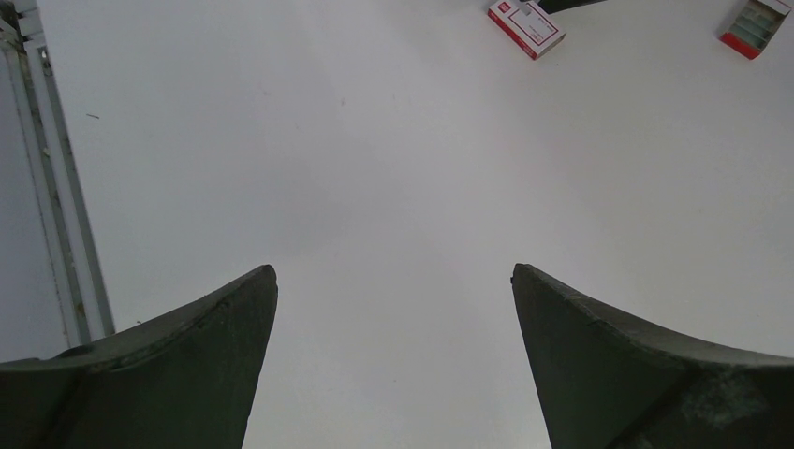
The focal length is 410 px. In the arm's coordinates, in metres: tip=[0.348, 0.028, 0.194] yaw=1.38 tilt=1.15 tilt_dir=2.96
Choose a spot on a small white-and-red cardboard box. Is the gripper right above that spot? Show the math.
Small white-and-red cardboard box: at (521, 19)
Going straight down, the gripper lands at: (399, 310)
Offset right in the image ≈ 0.120 m
Offset up in the image ≈ 0.279 m
Image right, in the arm's axes = (cos(yaw), sin(yaw)) = (cos(1.38), sin(1.38)) = (0.190, 0.982)
Image up, in the arm's axes = (-sin(yaw), cos(yaw)) = (-0.982, 0.190)
Move = offset right · image right + offset up · image up = 0.120 · (0.190, 0.982) + 0.279 · (-0.982, 0.190) = (-0.251, 0.171) m
Goal = tip + move = (0.348, 0.028) + (-0.251, 0.171) = (0.097, 0.199) m
Length of the move = √((-0.251)² + 0.171²) = 0.304 m
Lined up (within 0.02 m)? 0.304 ≥ 0.02, so no
